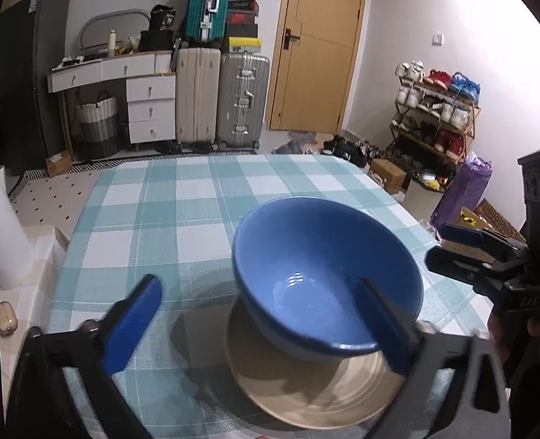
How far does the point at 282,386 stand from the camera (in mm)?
211

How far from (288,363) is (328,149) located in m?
2.444

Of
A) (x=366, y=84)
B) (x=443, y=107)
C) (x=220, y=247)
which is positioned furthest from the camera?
(x=366, y=84)

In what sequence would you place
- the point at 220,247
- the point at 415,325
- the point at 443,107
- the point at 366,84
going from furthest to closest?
the point at 366,84 → the point at 443,107 → the point at 220,247 → the point at 415,325

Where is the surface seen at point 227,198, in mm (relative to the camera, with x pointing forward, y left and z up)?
(514, 96, 46)

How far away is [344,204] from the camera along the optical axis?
11.31 inches

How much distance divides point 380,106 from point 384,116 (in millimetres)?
150

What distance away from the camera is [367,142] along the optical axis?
8.161 ft

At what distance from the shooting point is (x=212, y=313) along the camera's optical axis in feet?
0.975

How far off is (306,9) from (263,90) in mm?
1367

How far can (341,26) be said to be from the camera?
2045mm

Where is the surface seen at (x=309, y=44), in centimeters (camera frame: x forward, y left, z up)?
(213.1, -49.4, 203.0)

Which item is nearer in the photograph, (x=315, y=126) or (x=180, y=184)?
(x=180, y=184)

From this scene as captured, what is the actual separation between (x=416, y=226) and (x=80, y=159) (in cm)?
244.4

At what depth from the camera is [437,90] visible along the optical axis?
1415 millimetres

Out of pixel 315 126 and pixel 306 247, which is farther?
pixel 315 126

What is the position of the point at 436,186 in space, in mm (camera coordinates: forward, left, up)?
(1378, -1234, 222)

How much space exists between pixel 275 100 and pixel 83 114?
209.5cm

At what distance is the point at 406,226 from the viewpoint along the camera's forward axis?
547 mm

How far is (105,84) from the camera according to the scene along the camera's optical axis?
146.6 centimetres

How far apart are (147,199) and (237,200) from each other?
20.5 centimetres

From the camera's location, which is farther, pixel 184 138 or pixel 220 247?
pixel 184 138

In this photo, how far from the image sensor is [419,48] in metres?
1.596
